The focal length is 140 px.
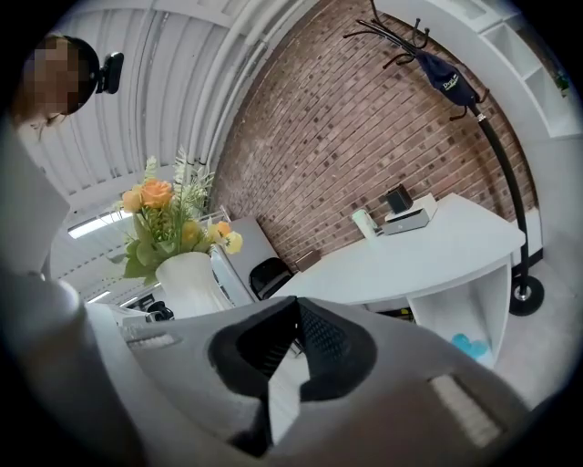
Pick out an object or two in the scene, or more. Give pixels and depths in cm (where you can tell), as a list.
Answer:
- flowers [168, 214]
- table [411, 259]: 37.5 cm

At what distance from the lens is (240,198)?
172.1 centimetres

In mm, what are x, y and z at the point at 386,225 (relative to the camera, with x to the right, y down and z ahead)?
(499, -30, 652)

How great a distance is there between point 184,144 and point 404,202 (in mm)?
2582

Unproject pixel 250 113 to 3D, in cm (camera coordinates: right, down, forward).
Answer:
(-44.9, -123.3, 115.0)

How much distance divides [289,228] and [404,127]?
120.5cm

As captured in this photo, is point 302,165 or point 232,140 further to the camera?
point 232,140

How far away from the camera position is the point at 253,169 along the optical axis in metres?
1.390

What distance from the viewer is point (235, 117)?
1.291 meters

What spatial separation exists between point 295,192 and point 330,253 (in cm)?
60.6

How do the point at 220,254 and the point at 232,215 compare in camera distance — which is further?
the point at 232,215

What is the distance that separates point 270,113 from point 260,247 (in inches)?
51.88

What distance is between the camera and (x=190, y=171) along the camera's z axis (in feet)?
5.041

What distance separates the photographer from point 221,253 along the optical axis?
1.169 metres

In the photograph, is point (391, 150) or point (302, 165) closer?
point (391, 150)

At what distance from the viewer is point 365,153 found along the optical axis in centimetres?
74.1

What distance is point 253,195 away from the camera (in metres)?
1.538

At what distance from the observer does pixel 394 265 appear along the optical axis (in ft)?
1.368
